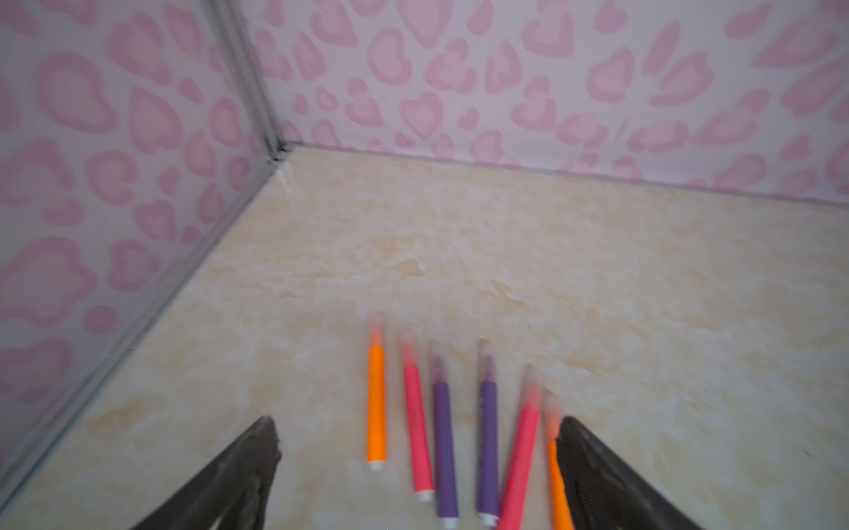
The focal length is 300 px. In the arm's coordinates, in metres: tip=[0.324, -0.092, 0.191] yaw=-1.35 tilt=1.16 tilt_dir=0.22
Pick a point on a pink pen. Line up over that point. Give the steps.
Pink pen: pixel (420, 455)
Where the gripper would land: (413, 491)
Gap right in the picture ~ 0.007 m
Gap up in the picture ~ 0.022 m
Picture right, in the arm's axes = (cos(yaw), sin(yaw)) = (cos(-1.35), sin(-1.35)) = (0.219, -0.976)
Picture up, in the arm's axes = (-sin(yaw), cos(yaw)) = (0.976, 0.219)
Move = gap right * picture right + gap up * picture up = 0.007 * (0.219, -0.976) + 0.022 * (0.976, 0.219) = (0.023, -0.002) m
Target = tip + move = (0.324, -0.092) + (0.023, -0.002) = (0.347, -0.094) m
Distance to move = sqrt(0.023**2 + (-0.002)**2) = 0.023 m
Lined up already (within 0.02 m)? 0.023 >= 0.02, so no
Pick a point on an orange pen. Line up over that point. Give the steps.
Orange pen: pixel (376, 453)
Where the gripper would land: (413, 491)
Gap right in the picture ~ -0.029 m
Gap up in the picture ~ 0.024 m
Picture right, in the arm's axes = (cos(yaw), sin(yaw)) = (cos(-1.35), sin(-1.35)) = (0.219, -0.976)
Picture up, in the arm's axes = (-sin(yaw), cos(yaw)) = (0.976, 0.219)
Move = gap right * picture right + gap up * picture up = -0.029 * (0.219, -0.976) + 0.024 * (0.976, 0.219) = (0.017, 0.034) m
Target = tip + move = (0.324, -0.092) + (0.017, 0.034) = (0.341, -0.058) m
Distance to move = sqrt(0.017**2 + 0.034**2) = 0.038 m
Lined up already (within 0.02 m)? 0.038 >= 0.02, so no
